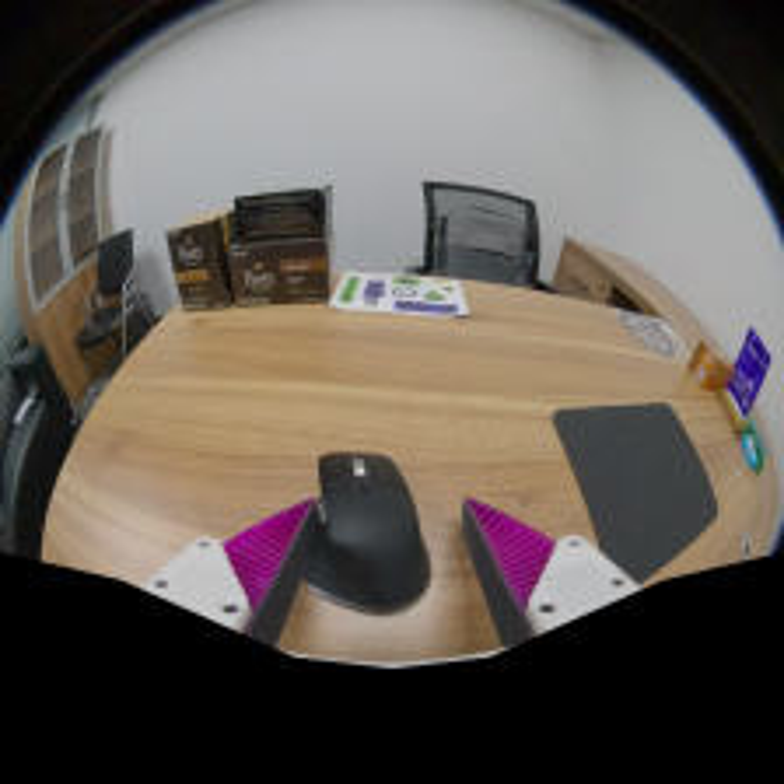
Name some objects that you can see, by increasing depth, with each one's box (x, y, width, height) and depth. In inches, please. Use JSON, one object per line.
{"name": "black computer mouse", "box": [304, 452, 126, 160], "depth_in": 6.0}
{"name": "brown coffee box", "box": [168, 210, 63, 102], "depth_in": 13.1}
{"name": "brown coffee box", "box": [228, 238, 101, 66], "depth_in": 15.3}
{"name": "white printed paper", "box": [329, 270, 140, 48], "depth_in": 18.1}
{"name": "black chair", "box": [406, 182, 147, 112], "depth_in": 31.7}
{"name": "wooden cabinet", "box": [553, 238, 165, 112], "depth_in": 38.8}

